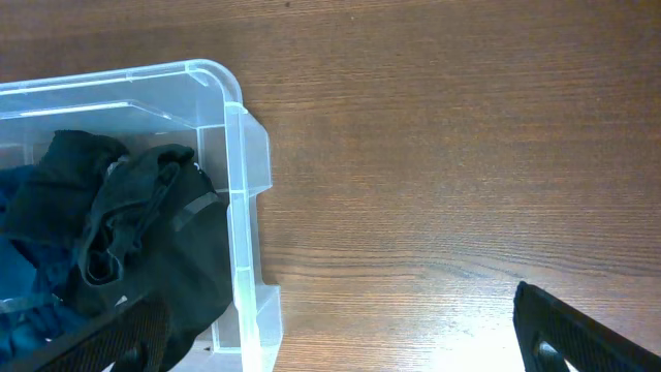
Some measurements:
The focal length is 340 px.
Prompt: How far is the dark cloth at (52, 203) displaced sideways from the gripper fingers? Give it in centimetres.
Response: left 24.3

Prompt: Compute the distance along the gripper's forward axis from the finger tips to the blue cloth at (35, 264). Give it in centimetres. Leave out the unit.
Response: 16.4

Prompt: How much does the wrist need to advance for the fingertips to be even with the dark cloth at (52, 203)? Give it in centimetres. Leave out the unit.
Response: 18.5

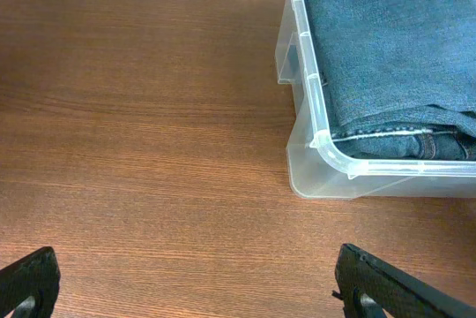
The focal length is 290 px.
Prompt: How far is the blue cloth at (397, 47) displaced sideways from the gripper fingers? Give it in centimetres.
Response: right 19.1

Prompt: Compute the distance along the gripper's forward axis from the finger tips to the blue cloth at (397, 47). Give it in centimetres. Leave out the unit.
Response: 22.4

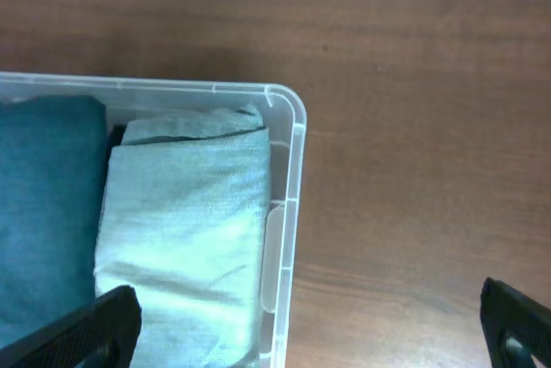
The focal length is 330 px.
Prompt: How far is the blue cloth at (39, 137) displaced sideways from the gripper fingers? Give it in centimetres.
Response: left 21.5

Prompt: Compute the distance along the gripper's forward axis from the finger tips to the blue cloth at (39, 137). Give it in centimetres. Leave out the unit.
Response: 19.0

